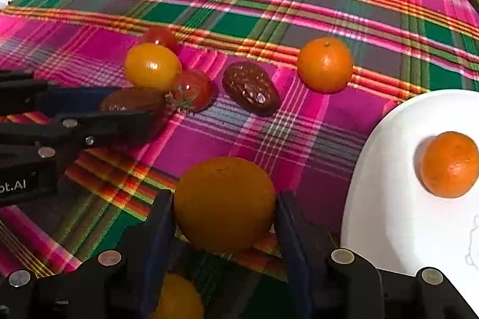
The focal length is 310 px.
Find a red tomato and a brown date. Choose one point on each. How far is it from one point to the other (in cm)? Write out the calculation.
Red tomato: pixel (192, 93), depth ≈ 18.0 cm
Brown date: pixel (247, 84), depth ≈ 18.0 cm
Difference in the image plane ≈ 3.3 cm
Depth difference = 18.0 − 18.0 = 0.0 cm
Total distance = √(difference in the image plane² + depth difference²) = √(3.3² + 0.0²) = 3.3 cm
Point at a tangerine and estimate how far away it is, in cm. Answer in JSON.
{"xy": [451, 158], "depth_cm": 11.9}
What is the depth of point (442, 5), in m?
0.27
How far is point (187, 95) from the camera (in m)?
0.18
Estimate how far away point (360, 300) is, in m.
0.06
